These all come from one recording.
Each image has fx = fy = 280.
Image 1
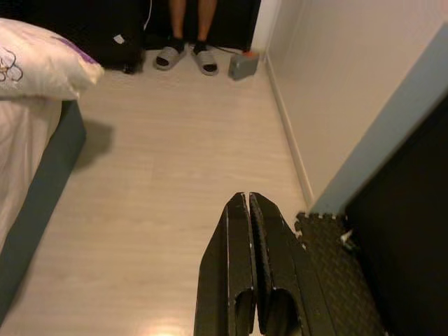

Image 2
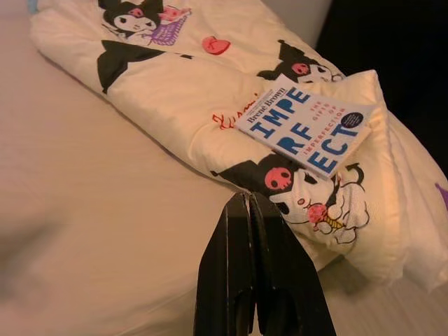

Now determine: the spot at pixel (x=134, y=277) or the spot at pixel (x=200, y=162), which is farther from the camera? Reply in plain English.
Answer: The spot at pixel (x=200, y=162) sits farther back.
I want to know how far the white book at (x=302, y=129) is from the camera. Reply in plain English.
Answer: The camera is 46.2 centimeters from the white book at (x=302, y=129).
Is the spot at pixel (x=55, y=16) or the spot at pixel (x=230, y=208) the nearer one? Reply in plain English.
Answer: It looks like the spot at pixel (x=230, y=208) is nearer.
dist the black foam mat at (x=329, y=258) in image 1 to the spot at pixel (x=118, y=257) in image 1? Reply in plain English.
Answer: Estimated: 62.9 centimeters.
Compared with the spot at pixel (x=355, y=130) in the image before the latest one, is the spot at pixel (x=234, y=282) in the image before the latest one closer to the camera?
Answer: Yes.
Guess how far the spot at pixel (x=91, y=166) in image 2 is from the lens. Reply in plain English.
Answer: Approximately 47.0 centimeters.
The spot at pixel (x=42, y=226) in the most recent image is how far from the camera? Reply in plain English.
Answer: The depth is 39.3 centimeters.
